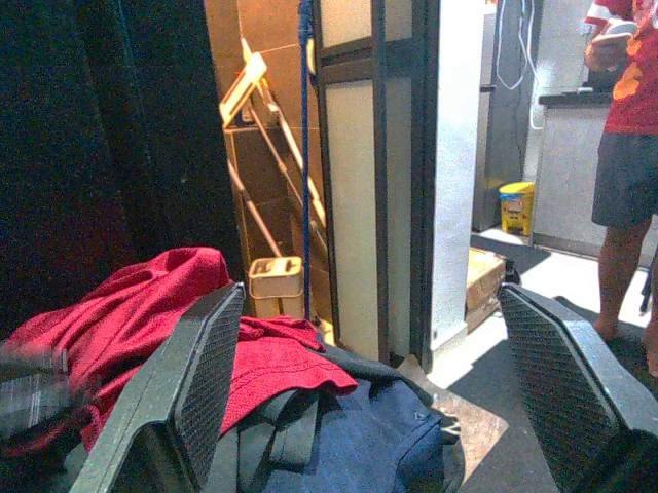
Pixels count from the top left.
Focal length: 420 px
1. Camera-to-pixel (312,40) range? Report lengths in inches. Just the number.
45.6
2. What depth would a depth sensor at the camera report for pixel (417,98)? Report lengths in inches. Just the number.
39.7
3. Depth-wise, how much farther is pixel (638,31) than pixel (153,273)? Report lengths in inches. Just the number.
28.4
4. nearer the camera? pixel (624,180) or pixel (146,173)
pixel (146,173)
5. Can you tell how far pixel (374,290) is from the camera? Report lengths in inches. Just the number.
44.0
6. Compute the norm of the vector from pixel (146,173) to pixel (312,40). Report lengths in inches. Just the number.
34.7
7. If you measured straight from pixel (638,31) to pixel (374,290) with a ruler, what would you get? Report lengths in inches. Just the number.
36.1
